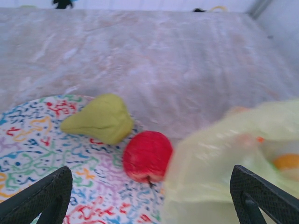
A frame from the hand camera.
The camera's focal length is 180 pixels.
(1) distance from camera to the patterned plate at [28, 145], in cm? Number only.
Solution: 23.0
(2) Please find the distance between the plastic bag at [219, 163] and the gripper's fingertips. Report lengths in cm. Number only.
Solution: 11.1
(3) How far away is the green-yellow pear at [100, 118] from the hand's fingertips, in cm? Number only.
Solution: 13.3
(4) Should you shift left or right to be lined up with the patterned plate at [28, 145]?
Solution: left
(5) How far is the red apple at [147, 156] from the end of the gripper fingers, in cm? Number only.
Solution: 11.5
